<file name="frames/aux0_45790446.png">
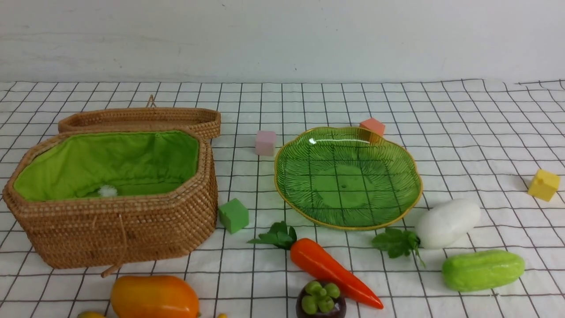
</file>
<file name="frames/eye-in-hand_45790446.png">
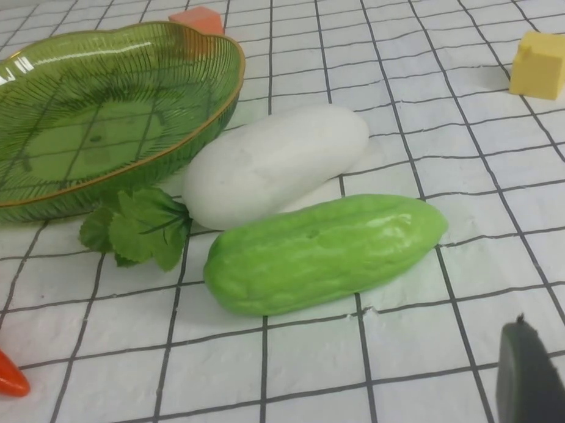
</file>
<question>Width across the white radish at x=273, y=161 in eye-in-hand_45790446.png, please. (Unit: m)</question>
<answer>I'd put it at 0.054 m.</answer>
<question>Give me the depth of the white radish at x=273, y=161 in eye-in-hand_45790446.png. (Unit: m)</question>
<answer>0.317 m or so.</answer>
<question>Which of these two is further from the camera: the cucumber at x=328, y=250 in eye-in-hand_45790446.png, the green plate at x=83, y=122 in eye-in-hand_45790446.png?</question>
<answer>The green plate is the more distant one.</answer>
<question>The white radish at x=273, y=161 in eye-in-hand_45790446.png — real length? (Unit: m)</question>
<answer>Probably 0.126 m.</answer>
